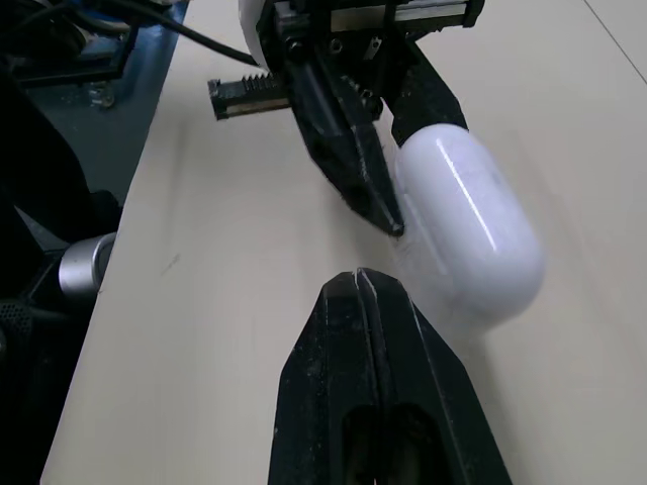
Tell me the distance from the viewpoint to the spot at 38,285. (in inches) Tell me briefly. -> The spot at 38,285 appears at a camera distance of 14.3 in.
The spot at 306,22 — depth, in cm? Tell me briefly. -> The estimated depth of the spot at 306,22 from the camera is 12.6 cm.
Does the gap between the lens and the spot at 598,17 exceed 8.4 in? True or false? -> true
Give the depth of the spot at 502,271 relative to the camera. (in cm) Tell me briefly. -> The spot at 502,271 is at a depth of 8.2 cm.
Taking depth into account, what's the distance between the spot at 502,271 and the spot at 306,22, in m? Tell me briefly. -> The 3D distance between the spot at 502,271 and the spot at 306,22 comes to 0.098 m.
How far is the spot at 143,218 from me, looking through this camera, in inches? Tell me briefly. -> The estimated depth of the spot at 143,218 from the camera is 10.6 in.
